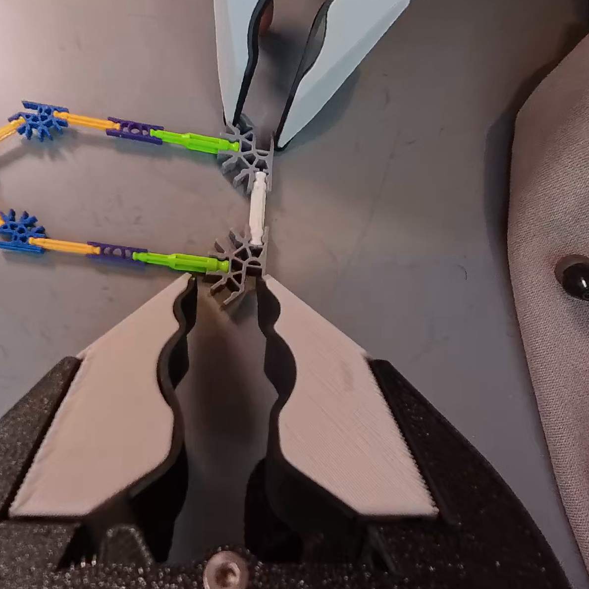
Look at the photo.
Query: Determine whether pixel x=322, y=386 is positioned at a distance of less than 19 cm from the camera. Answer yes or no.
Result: Yes
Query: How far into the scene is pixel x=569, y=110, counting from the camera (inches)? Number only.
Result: 7.6
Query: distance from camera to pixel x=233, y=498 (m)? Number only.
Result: 0.135
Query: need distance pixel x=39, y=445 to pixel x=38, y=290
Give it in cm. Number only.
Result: 9.0
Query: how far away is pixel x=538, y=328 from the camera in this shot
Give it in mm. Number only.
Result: 173
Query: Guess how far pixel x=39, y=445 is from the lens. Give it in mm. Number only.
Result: 65
